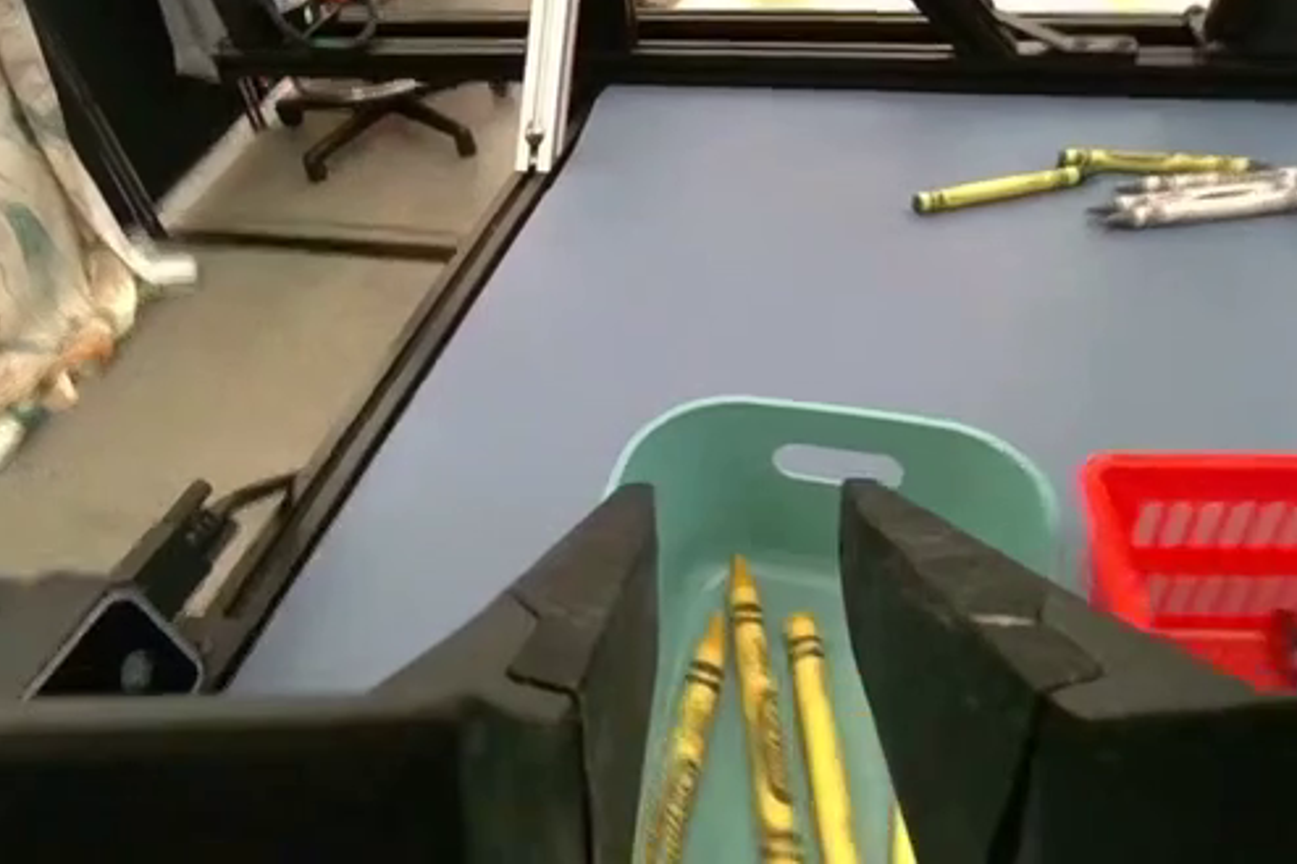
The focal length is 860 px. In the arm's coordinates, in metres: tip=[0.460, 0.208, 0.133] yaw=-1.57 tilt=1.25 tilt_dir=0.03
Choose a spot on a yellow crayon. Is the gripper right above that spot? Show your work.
Yellow crayon: pixel (767, 768)
Going straight down, the gripper lands: below the image
Error right in the image ≈ 0.002 m
Error up in the image ≈ 0.027 m
Image right, in the arm's axes = (cos(yaw), sin(yaw)) = (cos(-1.57), sin(-1.57)) = (0.001, -1.000)
Image up, in the arm's axes = (-sin(yaw), cos(yaw)) = (1.000, 0.001)
Move = error right × image right + error up × image up = 0.002 × (0.001, -1.000) + 0.027 × (1.000, 0.001) = (0.027, -0.002) m
New position = tip + move = (0.460, 0.208) + (0.027, -0.002) = (0.487, 0.206) m
Length of the move = √(0.027² + (-0.002)²) = 0.027 m
Lined up (within 0.02 m)? 0.027 ≥ 0.02, so no
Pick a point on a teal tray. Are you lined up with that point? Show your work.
Teal tray: pixel (746, 460)
Going straight down, the gripper lands: below the image
Error right in the image ≈ 0.003 m
Error up in the image ≈ 0.096 m
Image right, in the arm's axes = (cos(yaw), sin(yaw)) = (cos(-1.57), sin(-1.57)) = (0.001, -1.000)
Image up, in the arm's axes = (-sin(yaw), cos(yaw)) = (1.000, 0.001)
Move = error right × image right + error up × image up = 0.003 × (0.001, -1.000) + 0.096 × (1.000, 0.001) = (0.096, -0.003) m
New position = tip + move = (0.460, 0.208) + (0.096, -0.003) = (0.556, 0.205) m
Length of the move = √(0.096² + (-0.003)²) = 0.096 m
Lined up (within 0.02 m)? 0.096 ≥ 0.02, so no
